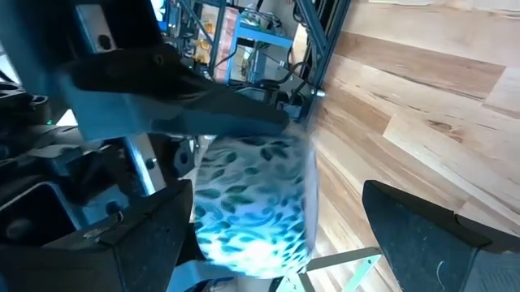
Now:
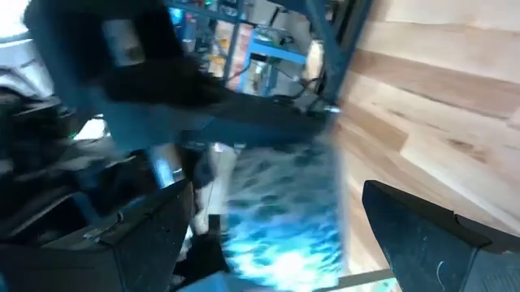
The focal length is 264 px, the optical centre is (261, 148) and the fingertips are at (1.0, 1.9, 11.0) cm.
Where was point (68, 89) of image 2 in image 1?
[33, 77]
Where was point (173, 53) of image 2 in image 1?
[150, 41]
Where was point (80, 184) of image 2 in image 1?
[52, 172]
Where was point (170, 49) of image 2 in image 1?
[147, 37]
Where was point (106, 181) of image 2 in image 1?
[79, 169]
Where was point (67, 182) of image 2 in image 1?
[38, 170]
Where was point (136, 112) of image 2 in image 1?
[107, 99]
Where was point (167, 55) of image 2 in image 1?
[143, 43]
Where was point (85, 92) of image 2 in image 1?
[52, 79]
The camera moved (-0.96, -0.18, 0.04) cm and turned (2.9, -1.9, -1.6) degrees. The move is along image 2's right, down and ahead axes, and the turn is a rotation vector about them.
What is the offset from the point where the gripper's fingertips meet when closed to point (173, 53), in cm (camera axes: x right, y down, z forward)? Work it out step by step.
Match in image 1: (150, 41)
Lens distortion: small
With the camera's turn undone = (150, 41) rotated by (-2.9, 1.9, 1.6) degrees = (165, 55)
Disparity in x = 165 - 173 = -8 px, too small to triangulate
Depth by eye ~ 13.5 cm
Right of the camera = (x - centre x) * depth / focal length = (173 - 261) * 13.5 / 264 = -4.5 cm
Down from the camera = (y - centre y) * depth / focal length = (53 - 148) * 13.5 / 264 = -4.9 cm
Offset = (right, down, depth) - fingertips = (-4.5, -4.9, 13.5) - (1.0, 1.9, 11.0) = (-5.5, -6.8, 2.5) cm
Between the fingers? no
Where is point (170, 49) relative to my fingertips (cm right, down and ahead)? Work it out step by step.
Match in image 1: (147, 37)
Lens distortion: small
With the camera's turn undone = (147, 37) rotated by (-2.9, 1.9, 1.6) degrees = (162, 51)
Disparity in x = 162 - 170 = -8 px, too small to triangulate
Depth by eye ~ 13.5 cm
Right of the camera = (x - centre x) * depth / focal length = (170 - 261) * 13.5 / 264 = -4.7 cm
Down from the camera = (y - centre y) * depth / focal length = (49 - 148) * 13.5 / 264 = -5.1 cm
Offset = (right, down, depth) - fingertips = (-4.7, -5.1, 13.5) - (1.0, 1.9, 11.0) = (-5.7, -7.0, 2.5) cm
Between the fingers? no
